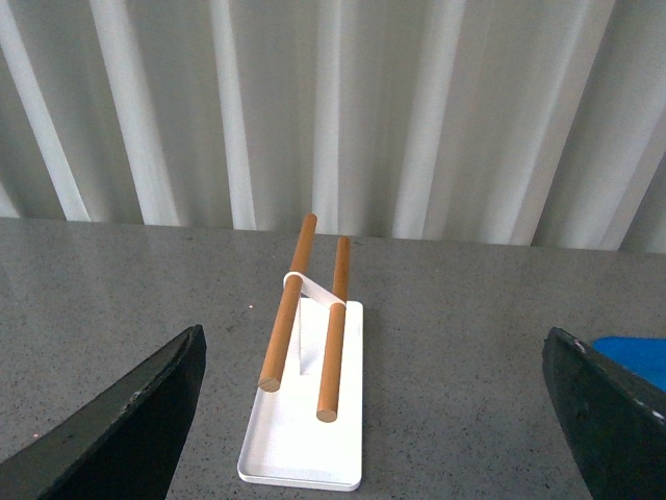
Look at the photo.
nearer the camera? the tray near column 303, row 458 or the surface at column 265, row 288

Looks like the tray near column 303, row 458.

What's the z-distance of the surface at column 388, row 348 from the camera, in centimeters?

I'd estimate 49.0 centimeters.

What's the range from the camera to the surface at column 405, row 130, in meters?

The surface at column 405, row 130 sits about 0.624 meters away.

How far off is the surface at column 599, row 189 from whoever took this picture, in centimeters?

Close to 65.0 centimeters.

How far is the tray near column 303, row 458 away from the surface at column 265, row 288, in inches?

My estimate is 10.5 inches.

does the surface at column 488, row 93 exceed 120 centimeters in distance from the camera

No

